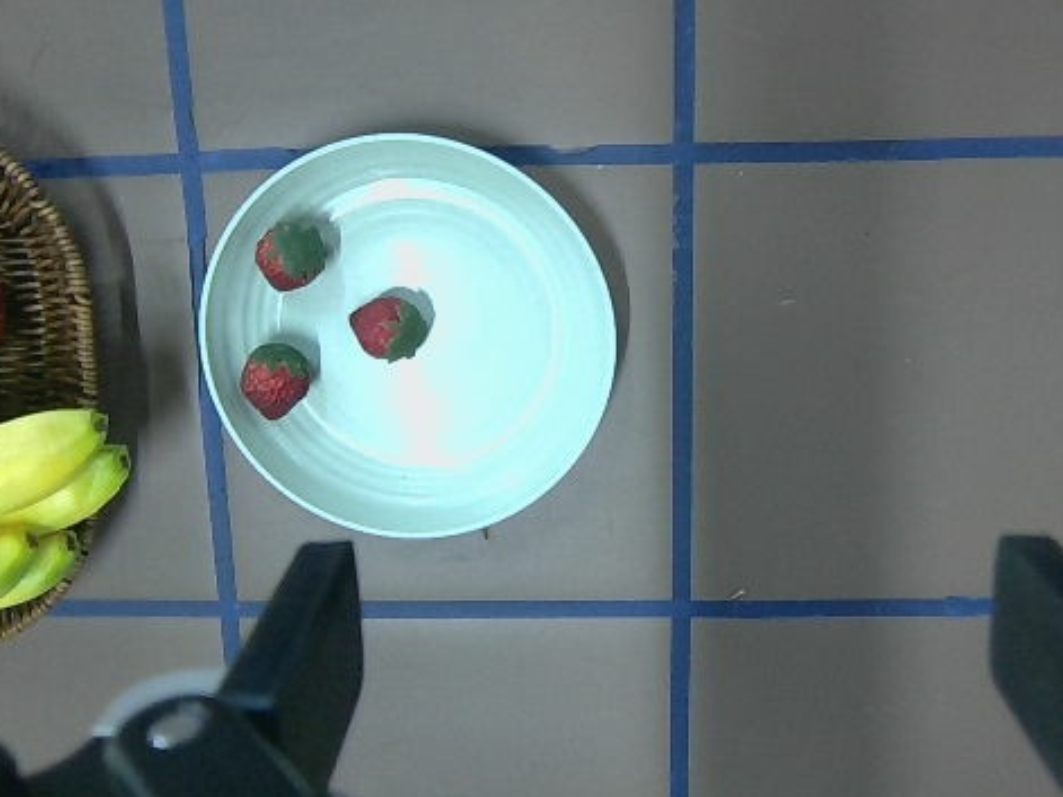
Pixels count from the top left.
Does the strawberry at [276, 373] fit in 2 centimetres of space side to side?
No.
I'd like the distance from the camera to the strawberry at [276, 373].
49.1 centimetres.
